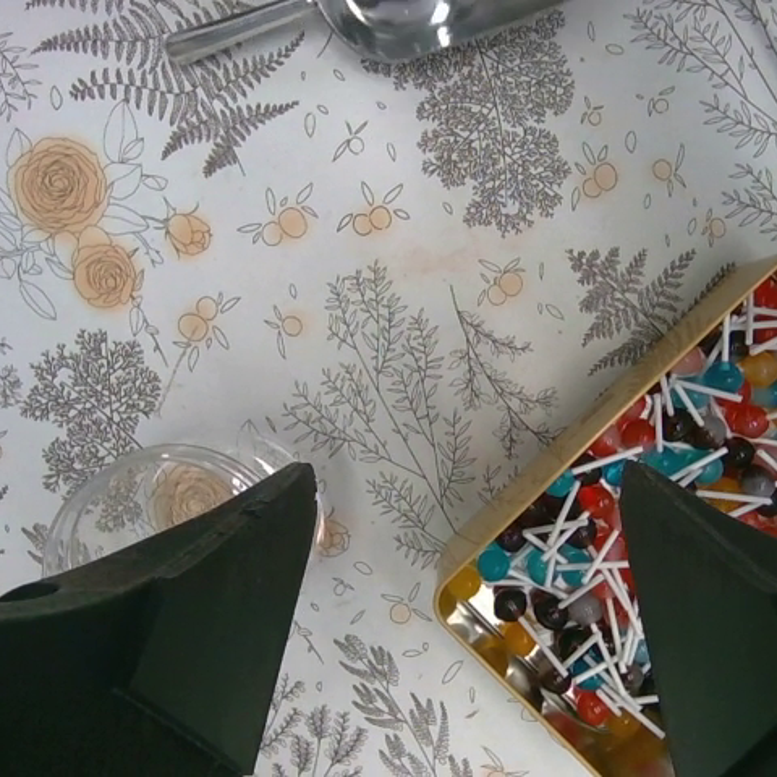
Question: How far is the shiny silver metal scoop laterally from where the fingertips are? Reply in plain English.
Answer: Should be 3.5 cm to the left.

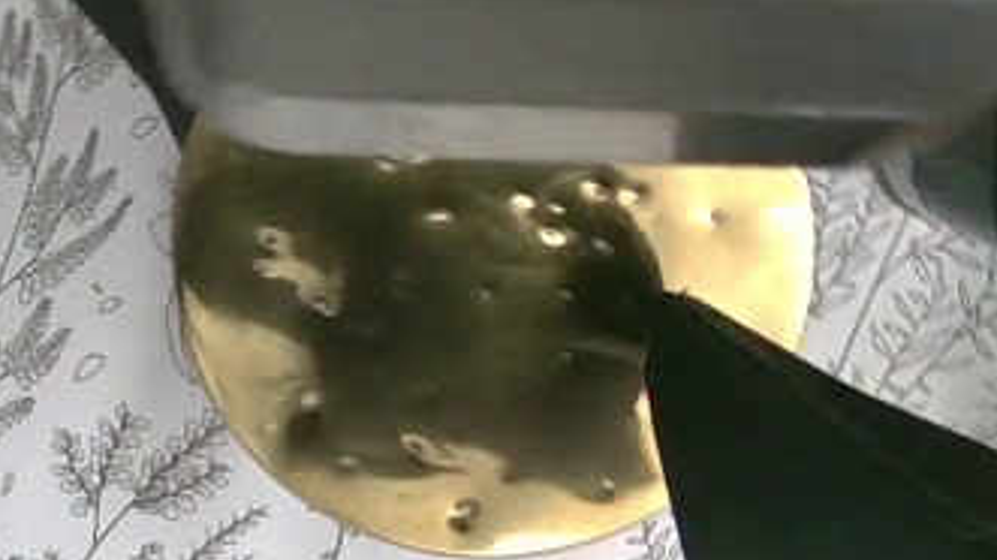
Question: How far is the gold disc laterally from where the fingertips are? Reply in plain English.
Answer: Should be 1.3 cm to the right.

